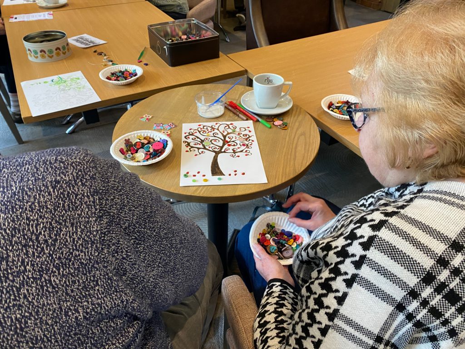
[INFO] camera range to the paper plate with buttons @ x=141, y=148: 115.7 cm
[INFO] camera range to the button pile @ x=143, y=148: 115.3 cm
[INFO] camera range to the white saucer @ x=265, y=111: 130.0 cm
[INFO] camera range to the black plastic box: 151.4 cm
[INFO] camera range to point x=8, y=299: 61.7 cm
